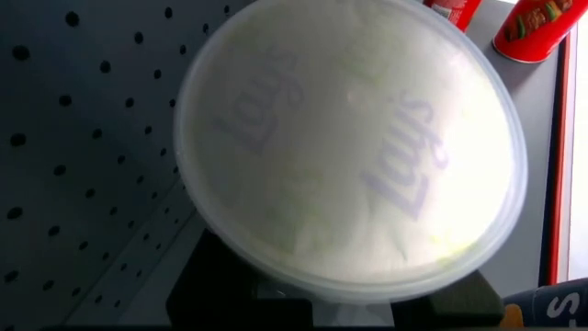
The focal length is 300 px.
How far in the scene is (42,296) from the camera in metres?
0.171

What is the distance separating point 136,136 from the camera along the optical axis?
0.187m

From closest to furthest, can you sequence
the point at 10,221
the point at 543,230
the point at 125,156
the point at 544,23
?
the point at 10,221 → the point at 125,156 → the point at 543,230 → the point at 544,23

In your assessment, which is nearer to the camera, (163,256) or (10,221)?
(10,221)

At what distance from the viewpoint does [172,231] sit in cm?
25.6

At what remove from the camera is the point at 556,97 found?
0.328 meters

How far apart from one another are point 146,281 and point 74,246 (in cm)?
8.4

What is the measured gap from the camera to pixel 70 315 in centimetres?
19.3

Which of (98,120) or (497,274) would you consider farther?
(497,274)

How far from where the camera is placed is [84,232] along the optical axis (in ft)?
0.588

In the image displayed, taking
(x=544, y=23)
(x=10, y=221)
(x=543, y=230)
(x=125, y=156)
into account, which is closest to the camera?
(x=10, y=221)

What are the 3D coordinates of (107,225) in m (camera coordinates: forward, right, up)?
(0.193, -0.124, -0.035)

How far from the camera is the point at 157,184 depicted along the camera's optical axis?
0.726 ft

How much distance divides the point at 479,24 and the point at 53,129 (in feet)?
1.584

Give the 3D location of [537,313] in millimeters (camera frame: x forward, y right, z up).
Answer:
(151, 122, -72)

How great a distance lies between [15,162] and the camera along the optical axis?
132 mm

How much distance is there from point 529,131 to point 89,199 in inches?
15.18

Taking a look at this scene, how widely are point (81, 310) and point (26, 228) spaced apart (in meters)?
0.084

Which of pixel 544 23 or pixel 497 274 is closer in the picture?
pixel 497 274

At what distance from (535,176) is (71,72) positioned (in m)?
0.356

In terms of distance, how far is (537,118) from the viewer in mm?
311

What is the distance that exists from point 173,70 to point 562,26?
0.399m

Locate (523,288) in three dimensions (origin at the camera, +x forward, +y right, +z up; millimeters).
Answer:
(223, 169, -87)
